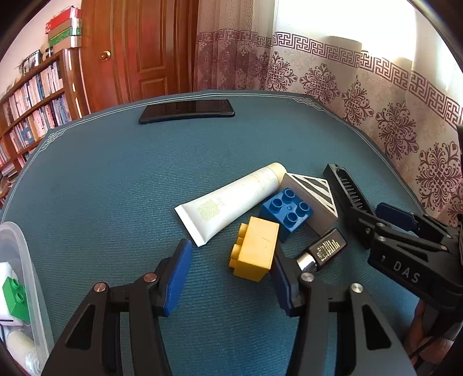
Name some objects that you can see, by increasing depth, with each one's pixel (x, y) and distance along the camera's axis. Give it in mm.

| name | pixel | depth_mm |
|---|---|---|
| blue toy block | [285, 208] | 132 |
| white tube | [203, 217] | 132 |
| black smartphone | [178, 110] | 272 |

